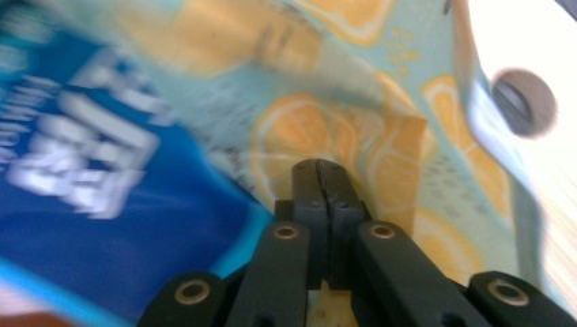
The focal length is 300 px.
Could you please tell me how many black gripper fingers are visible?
There are two black gripper fingers.

Depth to point 83,252, please.
Point 83,252 sits about 0.11 metres away.

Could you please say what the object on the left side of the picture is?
It is a blue packet with white lettering.

How much farther than point 215,130 is point 515,135 from the camera?
By about 0.09 metres.

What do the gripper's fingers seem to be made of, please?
They seem to be made of black plastic.

i need the depth for the packet at 102,205
About 0.11 metres.

